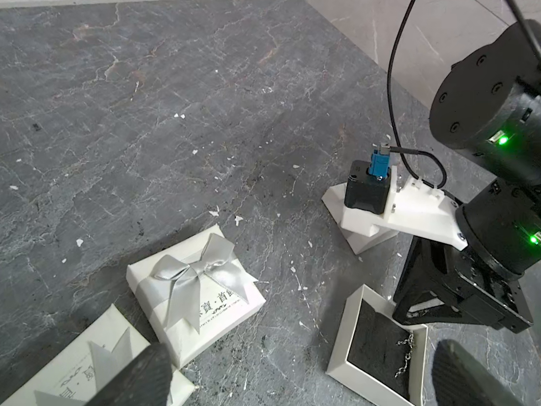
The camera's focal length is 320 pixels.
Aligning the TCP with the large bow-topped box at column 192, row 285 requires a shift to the left.
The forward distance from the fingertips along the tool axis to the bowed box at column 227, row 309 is 11.0 cm.
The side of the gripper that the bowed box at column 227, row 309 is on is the left.
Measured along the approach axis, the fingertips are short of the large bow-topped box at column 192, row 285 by 11.3 cm.
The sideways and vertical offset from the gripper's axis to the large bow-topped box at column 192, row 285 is 7.8 cm left and 7.9 cm down.
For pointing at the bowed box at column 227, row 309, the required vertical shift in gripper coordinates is down.
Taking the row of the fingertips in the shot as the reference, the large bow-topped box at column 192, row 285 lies above it.
